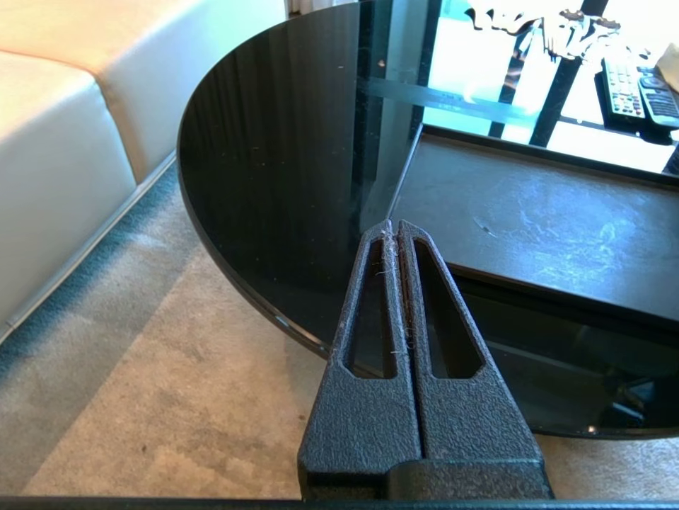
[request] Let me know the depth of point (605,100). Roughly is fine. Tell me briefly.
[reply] Looks like 0.72 m.
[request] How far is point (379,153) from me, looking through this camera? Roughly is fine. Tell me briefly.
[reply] The depth is 0.60 m.
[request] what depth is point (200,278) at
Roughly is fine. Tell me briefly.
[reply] Looks like 1.01 m.
